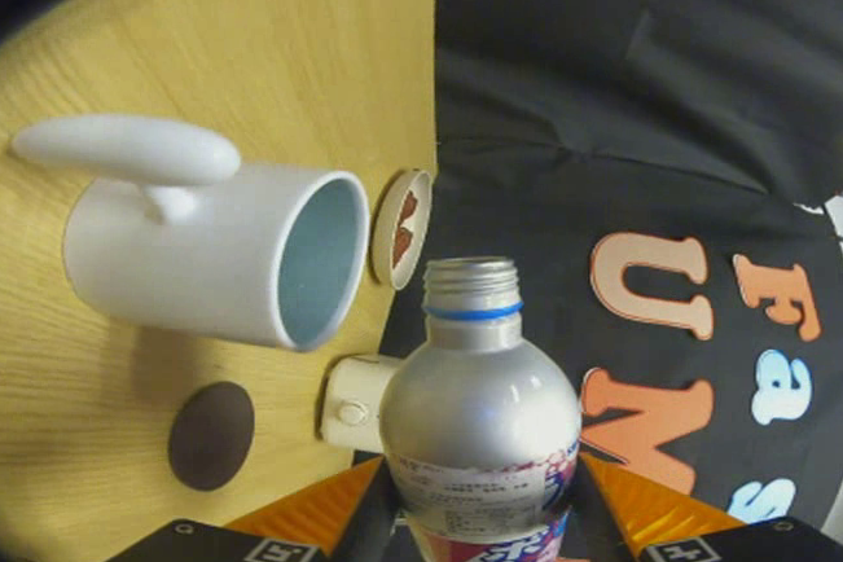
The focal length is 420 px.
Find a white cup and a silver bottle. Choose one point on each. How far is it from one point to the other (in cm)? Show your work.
White cup: at (203, 253), depth ~ 9.3 cm
Silver bottle: at (482, 420), depth ~ 10.6 cm
Offset across the image ~ 8.8 cm
Depth offset = 10.6 - 9.3 = 1.3 cm
Straight-line distance = sqrt(offset across the image**2 + depth offset**2) = sqrt(8.8**2 + 1.3**2) = 8.9 cm
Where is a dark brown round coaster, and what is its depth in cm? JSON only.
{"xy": [211, 435], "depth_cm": 22.1}
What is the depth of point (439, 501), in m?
0.112
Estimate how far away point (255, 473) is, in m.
0.292
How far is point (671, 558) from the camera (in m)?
0.069
